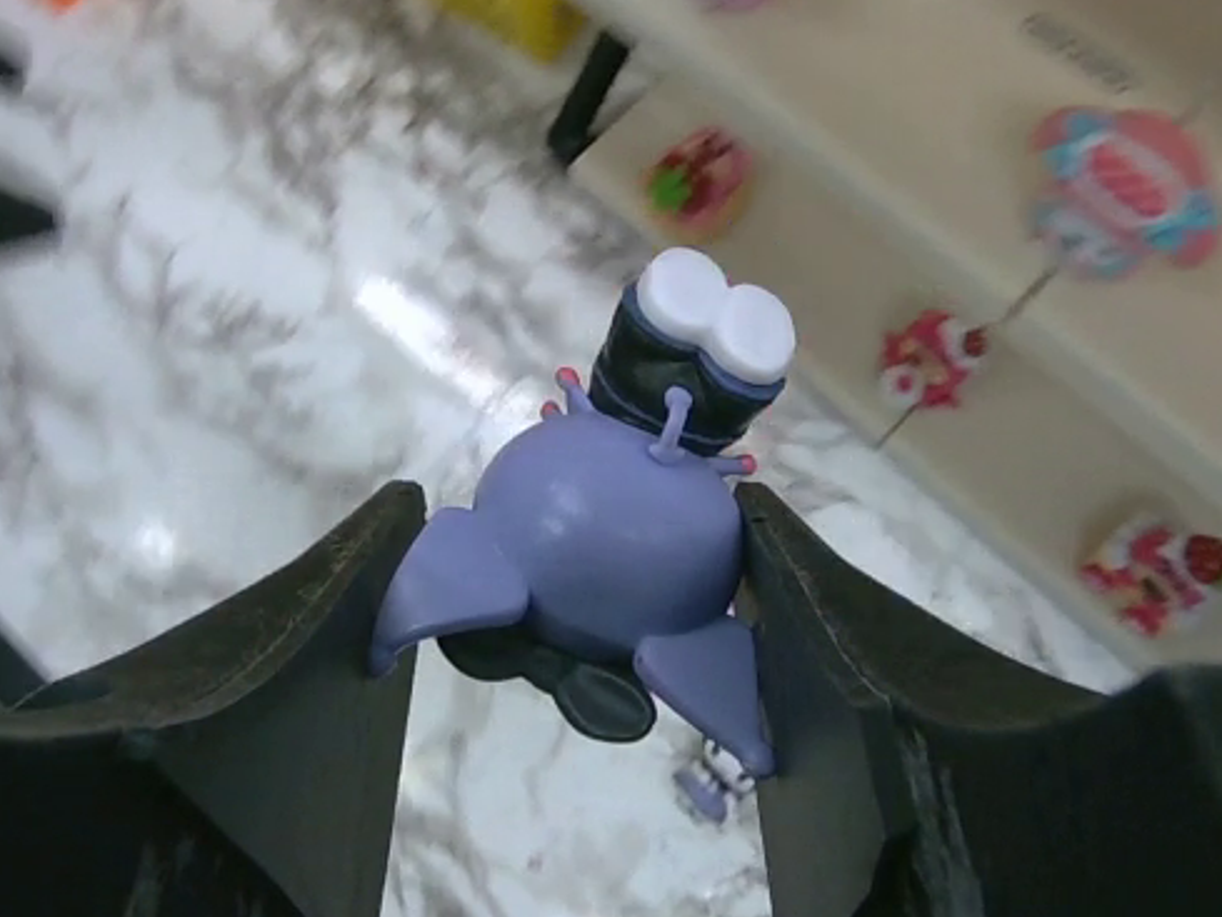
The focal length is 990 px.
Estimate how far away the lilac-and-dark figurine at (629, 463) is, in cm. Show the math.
Actual size ≈ 5.9 cm
Opposite edges: (568, 720), (681, 252)
Apparent size = √((681 - 568)² + (720 - 252)²) = 481 px
Distance from the camera = focal length × actual size / apparent size = 990 × 5.9 / 481 = 12.1 cm
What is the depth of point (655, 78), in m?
0.60
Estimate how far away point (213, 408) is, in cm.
56.4
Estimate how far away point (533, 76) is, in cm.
60.5
